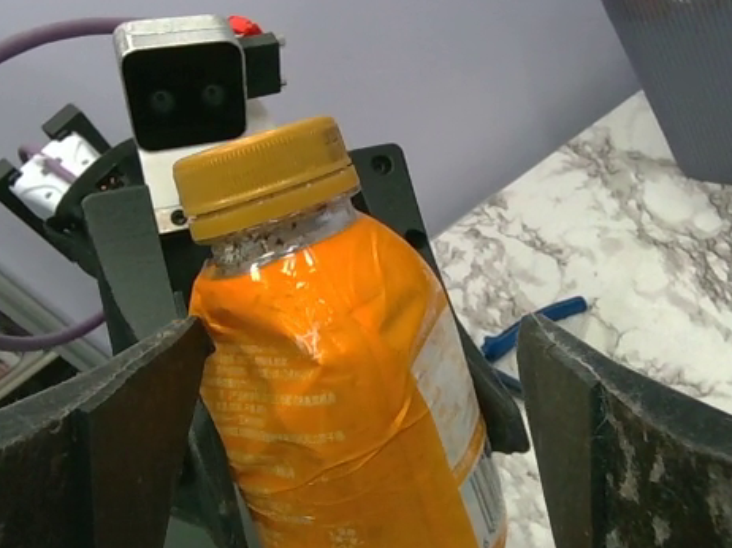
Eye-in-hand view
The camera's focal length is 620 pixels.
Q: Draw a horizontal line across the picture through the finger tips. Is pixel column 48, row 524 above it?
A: No.
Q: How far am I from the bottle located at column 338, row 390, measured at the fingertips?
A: The fingertips are 3cm from the bottle located at column 338, row 390.
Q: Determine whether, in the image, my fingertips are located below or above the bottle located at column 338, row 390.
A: In the image, the fingertips are above the bottle located at column 338, row 390.
